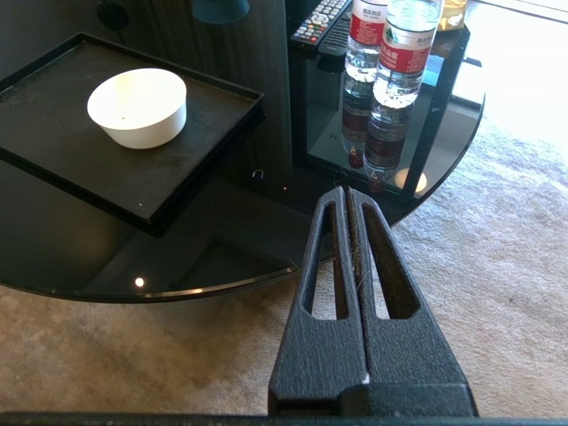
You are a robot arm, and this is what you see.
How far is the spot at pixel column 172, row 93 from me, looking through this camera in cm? 52
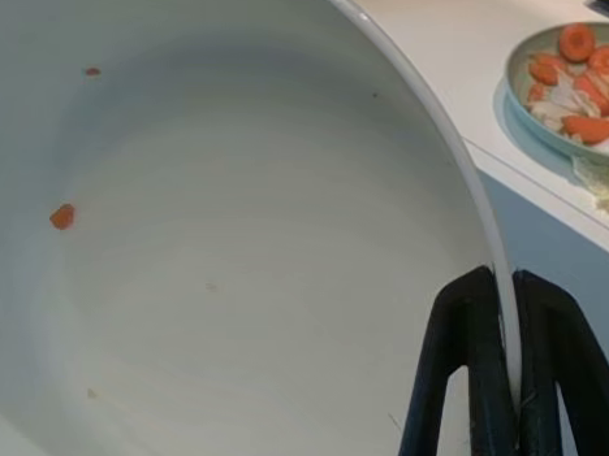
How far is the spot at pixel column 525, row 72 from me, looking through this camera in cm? 67
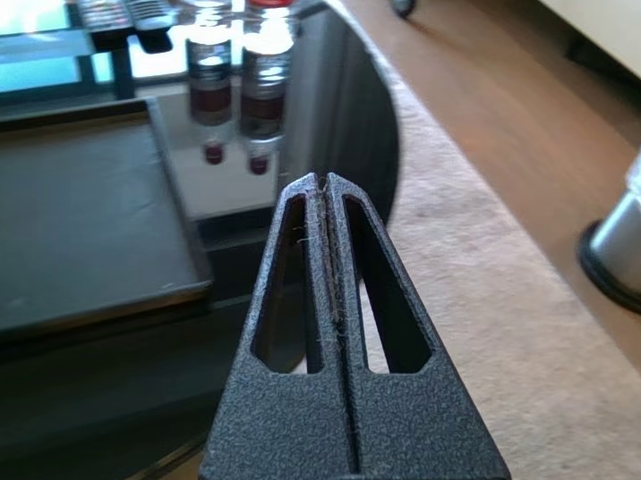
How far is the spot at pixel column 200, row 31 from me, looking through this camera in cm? 66
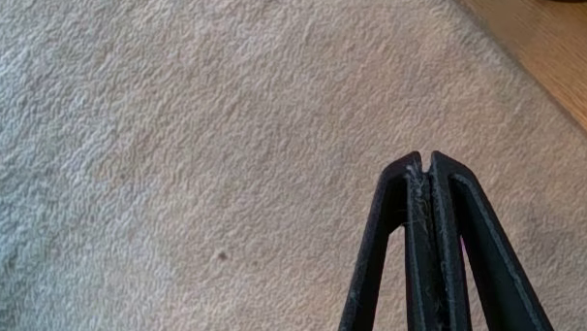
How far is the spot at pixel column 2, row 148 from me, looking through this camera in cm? 66
